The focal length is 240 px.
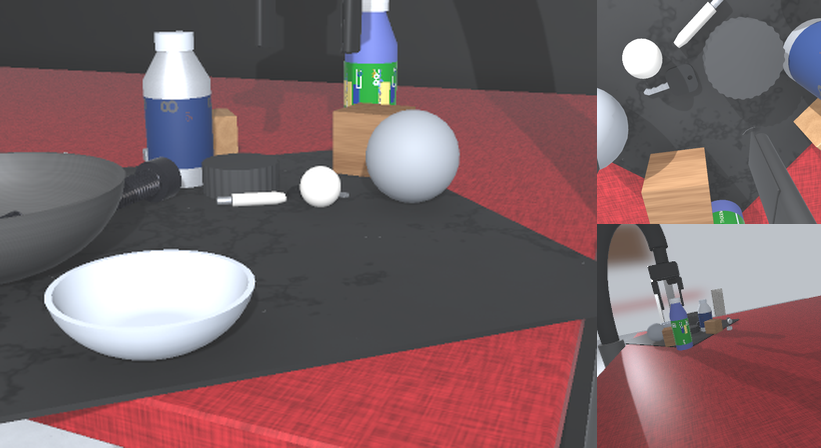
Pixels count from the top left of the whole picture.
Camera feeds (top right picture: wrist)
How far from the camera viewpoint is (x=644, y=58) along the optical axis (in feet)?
0.542

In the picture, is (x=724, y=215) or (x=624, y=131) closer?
(x=624, y=131)

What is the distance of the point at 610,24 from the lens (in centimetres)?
18.0

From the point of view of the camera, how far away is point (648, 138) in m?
0.224

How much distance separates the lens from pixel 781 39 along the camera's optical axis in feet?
0.644

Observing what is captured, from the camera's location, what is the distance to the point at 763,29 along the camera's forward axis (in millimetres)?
169

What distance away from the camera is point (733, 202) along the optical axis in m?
0.263

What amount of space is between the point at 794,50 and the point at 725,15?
0.188 ft

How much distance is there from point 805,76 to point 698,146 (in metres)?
0.116

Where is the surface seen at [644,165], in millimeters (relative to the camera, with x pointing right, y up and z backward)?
(-64, -53, -236)

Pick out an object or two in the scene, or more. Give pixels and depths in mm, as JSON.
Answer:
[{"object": "ball", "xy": [642, 58], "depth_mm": 165}, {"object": "plug", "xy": [697, 23], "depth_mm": 177}, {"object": "cube", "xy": [678, 188], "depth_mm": 184}, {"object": "cap", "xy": [743, 57], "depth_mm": 176}, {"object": "key", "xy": [677, 81], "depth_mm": 200}]

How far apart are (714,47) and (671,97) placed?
6.2cm

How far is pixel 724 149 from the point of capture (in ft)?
0.771

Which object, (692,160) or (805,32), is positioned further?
(692,160)

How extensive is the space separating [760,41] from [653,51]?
76 millimetres

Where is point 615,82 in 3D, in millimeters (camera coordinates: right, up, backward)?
(-79, 25, -199)

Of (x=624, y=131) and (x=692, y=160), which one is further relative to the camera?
(x=692, y=160)

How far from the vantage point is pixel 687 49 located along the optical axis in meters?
0.193
